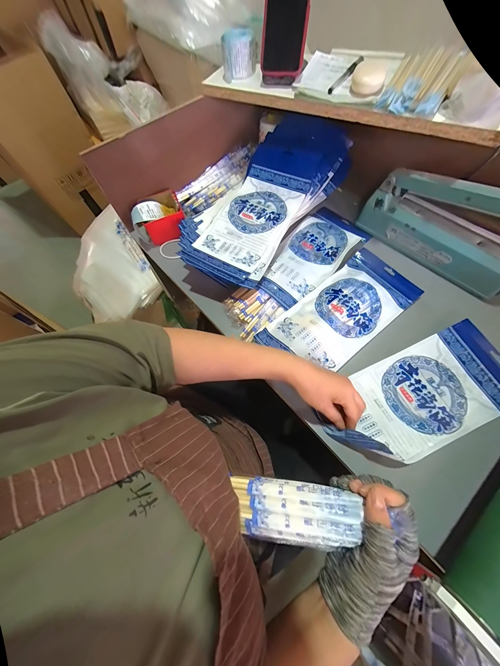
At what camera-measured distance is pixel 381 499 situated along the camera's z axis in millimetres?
239

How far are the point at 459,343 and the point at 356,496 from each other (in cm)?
32.8

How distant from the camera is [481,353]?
0.394 meters

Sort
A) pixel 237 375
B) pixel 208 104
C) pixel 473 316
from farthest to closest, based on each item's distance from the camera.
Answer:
1. pixel 208 104
2. pixel 473 316
3. pixel 237 375

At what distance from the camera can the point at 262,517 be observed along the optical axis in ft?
0.880

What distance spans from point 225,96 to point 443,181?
0.466m

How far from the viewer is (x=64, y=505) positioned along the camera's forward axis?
148mm

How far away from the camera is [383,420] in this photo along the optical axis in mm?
377

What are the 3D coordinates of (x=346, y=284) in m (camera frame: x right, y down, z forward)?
(0.188, -0.094, 0.464)

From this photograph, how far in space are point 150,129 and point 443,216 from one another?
1.963ft

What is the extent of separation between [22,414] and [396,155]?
686 mm

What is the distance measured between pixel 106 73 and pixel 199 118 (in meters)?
0.976

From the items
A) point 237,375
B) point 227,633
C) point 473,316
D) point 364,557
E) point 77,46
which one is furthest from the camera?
point 77,46

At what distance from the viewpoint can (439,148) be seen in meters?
0.427

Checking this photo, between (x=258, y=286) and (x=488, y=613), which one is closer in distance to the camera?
(x=488, y=613)

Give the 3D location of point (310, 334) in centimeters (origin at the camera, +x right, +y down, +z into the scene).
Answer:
(10.4, 0.2, 41.0)

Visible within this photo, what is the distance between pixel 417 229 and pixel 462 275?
12.2 centimetres

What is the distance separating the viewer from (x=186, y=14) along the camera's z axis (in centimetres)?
79.4

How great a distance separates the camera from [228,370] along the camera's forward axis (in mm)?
342

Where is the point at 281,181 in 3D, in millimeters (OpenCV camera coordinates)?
(70, -342, 535)

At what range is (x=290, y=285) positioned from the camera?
1.544ft

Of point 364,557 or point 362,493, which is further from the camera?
point 362,493

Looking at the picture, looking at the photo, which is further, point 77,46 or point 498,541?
point 77,46
